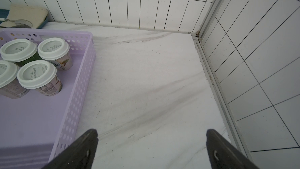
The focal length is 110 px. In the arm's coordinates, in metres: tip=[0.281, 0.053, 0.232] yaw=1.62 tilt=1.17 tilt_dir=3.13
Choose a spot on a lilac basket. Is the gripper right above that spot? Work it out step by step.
Lilac basket: at (29, 118)
Spot straight below the gripper: (139, 159)
Error right in the picture: about -0.277 m
Error up in the picture: about 0.071 m
Picture right, in the arm's axes = (cos(yaw), sin(yaw)) = (cos(1.62), sin(1.62)) = (-0.049, 0.999)
Picture up, in the arm's axes = (-sin(yaw), cos(yaw)) = (-0.999, -0.049)
Move = error right * picture right + error up * picture up = -0.277 * (-0.049, 0.999) + 0.071 * (-0.999, -0.049) = (-0.057, -0.280) m
New position = tip + move = (0.281, 0.053) + (-0.057, -0.280) = (0.224, -0.227) m
Length of the move = sqrt((-0.057)^2 + (-0.280)^2) = 0.286 m
Lined up (within 0.02 m)? 0.286 >= 0.02, so no
